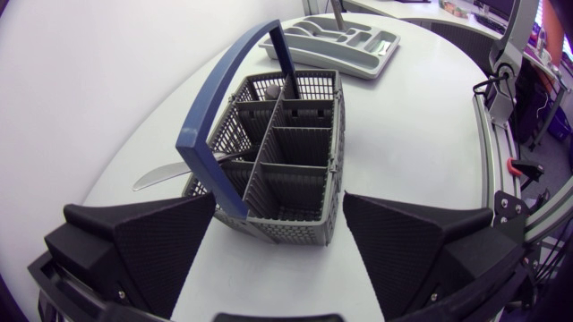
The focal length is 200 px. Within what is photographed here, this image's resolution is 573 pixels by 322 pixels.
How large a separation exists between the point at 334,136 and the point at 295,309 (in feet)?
0.71

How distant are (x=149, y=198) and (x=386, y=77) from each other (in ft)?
1.97

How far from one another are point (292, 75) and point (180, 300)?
39.0cm

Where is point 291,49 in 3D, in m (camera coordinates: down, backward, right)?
(-0.249, -0.483, 0.035)

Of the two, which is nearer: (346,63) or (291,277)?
(291,277)

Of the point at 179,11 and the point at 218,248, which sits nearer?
the point at 218,248

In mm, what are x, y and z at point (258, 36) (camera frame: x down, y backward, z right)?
(-102, -168, -18)

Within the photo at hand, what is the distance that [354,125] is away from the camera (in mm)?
351

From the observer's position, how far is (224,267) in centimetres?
24.7

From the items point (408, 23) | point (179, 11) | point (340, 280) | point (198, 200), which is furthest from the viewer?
point (408, 23)

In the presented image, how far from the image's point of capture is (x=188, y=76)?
2.270 feet

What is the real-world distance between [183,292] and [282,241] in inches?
7.27

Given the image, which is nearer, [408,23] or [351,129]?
[351,129]

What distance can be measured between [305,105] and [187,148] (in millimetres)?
185

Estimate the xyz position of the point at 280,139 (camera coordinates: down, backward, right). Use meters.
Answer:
(-0.008, -0.245, 0.003)

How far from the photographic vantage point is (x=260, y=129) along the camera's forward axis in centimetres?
30.2

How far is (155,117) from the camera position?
0.56 m

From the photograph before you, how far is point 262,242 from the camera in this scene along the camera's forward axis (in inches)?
10.28

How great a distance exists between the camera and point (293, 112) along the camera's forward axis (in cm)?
27.2

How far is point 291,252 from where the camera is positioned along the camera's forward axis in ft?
0.80

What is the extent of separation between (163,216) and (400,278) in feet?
0.29

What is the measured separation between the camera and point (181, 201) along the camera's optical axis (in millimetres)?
73

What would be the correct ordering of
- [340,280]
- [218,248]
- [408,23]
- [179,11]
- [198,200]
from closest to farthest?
[198,200]
[340,280]
[218,248]
[179,11]
[408,23]
